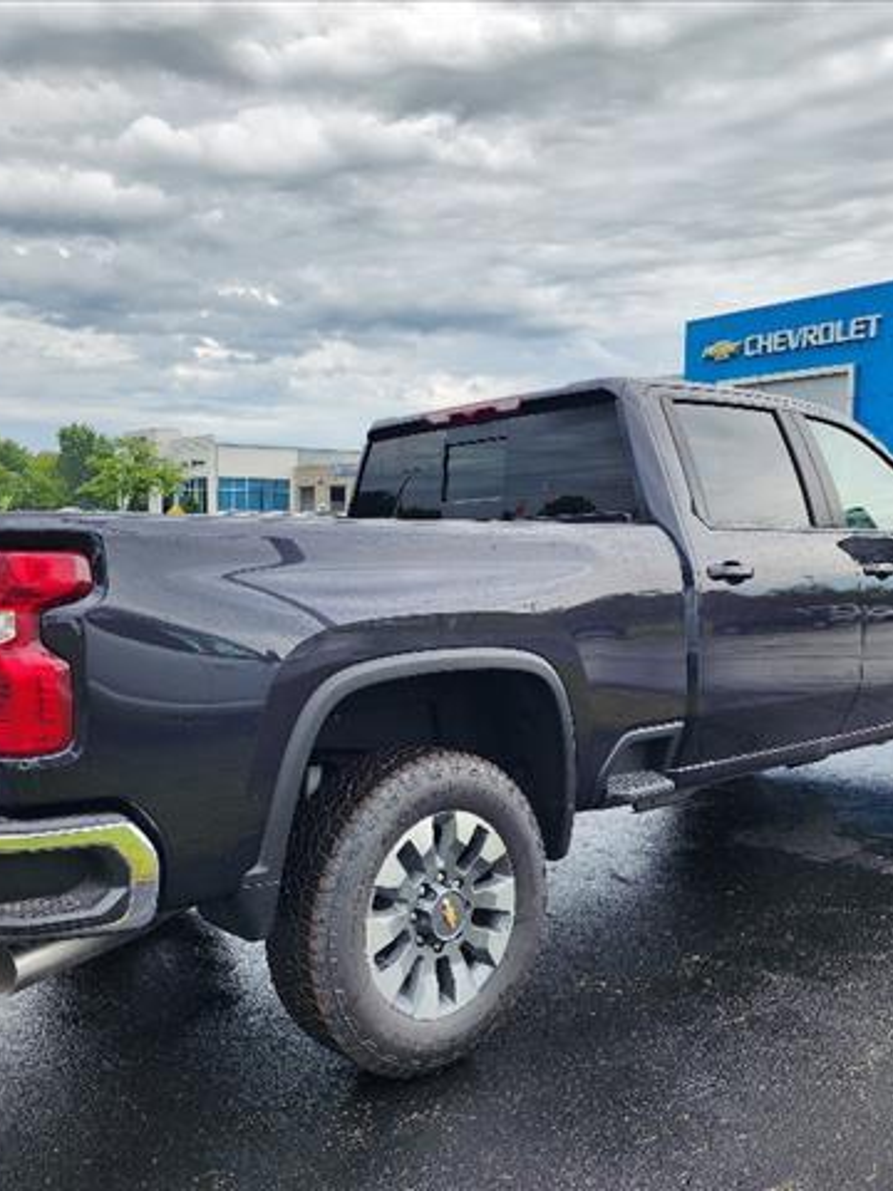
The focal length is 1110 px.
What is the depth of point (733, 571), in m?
3.852
